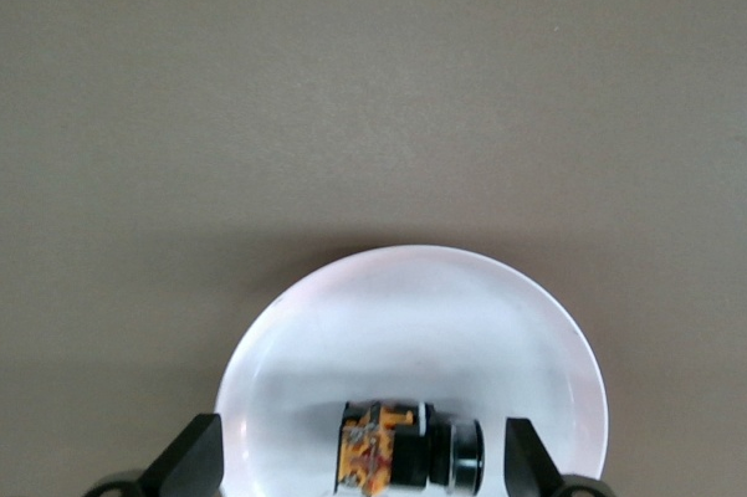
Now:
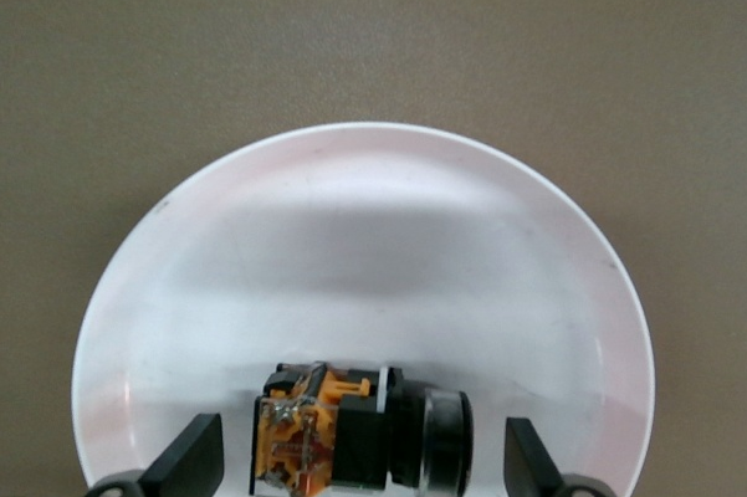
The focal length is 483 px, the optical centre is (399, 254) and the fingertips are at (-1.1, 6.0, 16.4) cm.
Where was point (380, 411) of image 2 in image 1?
[422, 434]
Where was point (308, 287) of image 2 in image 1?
[368, 349]
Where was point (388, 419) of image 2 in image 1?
[427, 440]
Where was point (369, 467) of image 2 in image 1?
[415, 473]
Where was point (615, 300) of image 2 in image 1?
[578, 353]
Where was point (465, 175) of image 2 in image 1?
[474, 273]
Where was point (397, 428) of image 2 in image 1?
[433, 445]
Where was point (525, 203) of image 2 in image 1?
[515, 288]
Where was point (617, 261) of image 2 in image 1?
[577, 330]
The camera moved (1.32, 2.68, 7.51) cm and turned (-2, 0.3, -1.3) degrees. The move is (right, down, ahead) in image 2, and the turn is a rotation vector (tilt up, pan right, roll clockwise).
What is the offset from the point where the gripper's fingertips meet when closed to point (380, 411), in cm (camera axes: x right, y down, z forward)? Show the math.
Match in image 1: (422, 434)
Lens distortion: small
With the camera's turn undone = (422, 434) rotated by (2, -0.3, 1.3) degrees = (415, 415)
Disparity in x = 415 - 380 = 35 px
Pixels from centre = 415 - 399 = 16 px
Depth = (focal length * move right - pixels from centre * move ahead) / disparity = (483 * 1.32 - 16 * 7.51) / 35 = (637.56 - 120.16) / 35 = 517.4 / 35 = 14.8 cm
Right of the camera = (x - centre x) * depth / focal length = (380 - 399) * 14.8 / 483 = -0.6 cm
Down from the camera = (y - centre y) * depth / focal length = (411 - 254) * 14.8 / 483 = 4.8 cm
Offset = (right, down, depth) - fingertips = (-0.6, 4.8, 14.8) - (-1.1, 6.0, 16.4) = (0.5, -1.2, -1.6) cm
Would the fingertips close on that exact spot? maybe
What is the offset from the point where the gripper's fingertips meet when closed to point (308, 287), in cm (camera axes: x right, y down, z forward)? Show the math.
Match in image 1: (368, 349)
Lens distortion: small
With the camera's turn undone = (368, 349) rotated by (2, -0.3, 1.3) degrees = (364, 331)
Disparity in x = 364 - 308 = 56 px
Pixels from centre = 364 - 399 = -35 px
Depth = (focal length * move right - pixels from centre * move ahead) / disparity = (483 * 1.32 - (-35) * 7.51) / 56 = (637.56 - (-262.85)) / 56 = 900.41 / 56 = 16.1 cm
Right of the camera = (x - centre x) * depth / focal length = (308 - 399) * 16.1 / 483 = -3.0 cm
Down from the camera = (y - centre y) * depth / focal length = (287 - 254) * 16.1 / 483 = 1.1 cm
Offset = (right, down, depth) - fingertips = (-3.0, 1.1, 16.1) - (-1.1, 6.0, 16.4) = (-1.9, -4.9, -0.3) cm
Would the fingertips close on that exact spot? no
